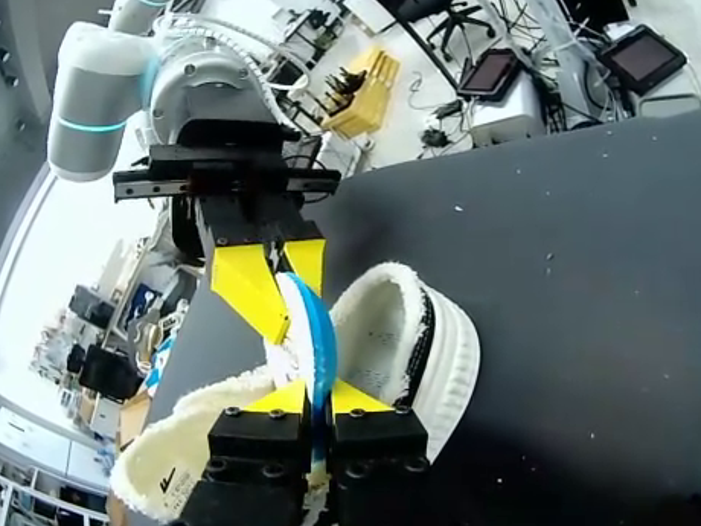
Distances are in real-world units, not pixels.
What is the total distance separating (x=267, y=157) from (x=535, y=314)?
0.16 metres

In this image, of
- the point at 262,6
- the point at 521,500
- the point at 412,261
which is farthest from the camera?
the point at 262,6

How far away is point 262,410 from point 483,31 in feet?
8.24

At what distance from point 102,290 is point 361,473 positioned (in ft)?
15.73

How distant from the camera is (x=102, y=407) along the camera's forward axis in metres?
2.58

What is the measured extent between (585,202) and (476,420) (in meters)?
0.12

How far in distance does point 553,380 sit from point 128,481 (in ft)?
0.55

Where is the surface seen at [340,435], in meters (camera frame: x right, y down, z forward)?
(-0.002, 0.043, 0.072)

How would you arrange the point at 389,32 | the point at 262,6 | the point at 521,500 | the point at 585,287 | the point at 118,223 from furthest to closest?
the point at 262,6, the point at 118,223, the point at 389,32, the point at 585,287, the point at 521,500

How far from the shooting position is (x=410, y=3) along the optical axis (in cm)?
153.4

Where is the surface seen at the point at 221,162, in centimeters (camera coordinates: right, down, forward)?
(-6.6, -5.3, 15.2)

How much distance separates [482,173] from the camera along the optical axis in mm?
203

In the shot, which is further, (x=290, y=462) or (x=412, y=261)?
(x=412, y=261)

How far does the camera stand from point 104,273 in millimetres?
3485

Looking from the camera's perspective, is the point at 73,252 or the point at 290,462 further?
the point at 73,252

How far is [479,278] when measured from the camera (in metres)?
0.17

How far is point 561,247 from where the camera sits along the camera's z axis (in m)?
0.14

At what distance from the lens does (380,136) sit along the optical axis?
2.00m

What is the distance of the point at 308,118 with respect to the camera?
91.55 inches

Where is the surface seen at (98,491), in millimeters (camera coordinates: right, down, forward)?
(-2660, 2540, 1992)

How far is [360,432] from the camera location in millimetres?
73

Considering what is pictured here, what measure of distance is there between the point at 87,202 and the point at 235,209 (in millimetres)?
4852
